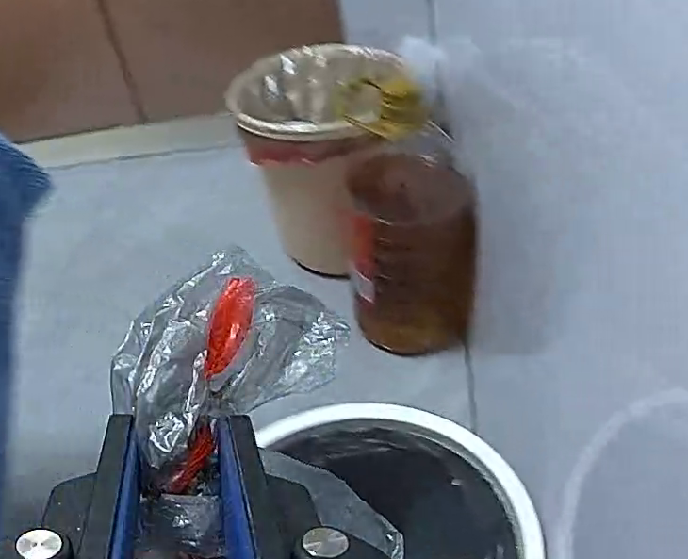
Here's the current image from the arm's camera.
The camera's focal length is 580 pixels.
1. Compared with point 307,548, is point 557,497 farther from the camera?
yes
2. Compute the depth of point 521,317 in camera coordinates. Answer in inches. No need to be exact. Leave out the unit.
18
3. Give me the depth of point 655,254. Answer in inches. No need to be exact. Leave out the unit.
8
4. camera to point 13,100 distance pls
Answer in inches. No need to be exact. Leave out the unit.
43
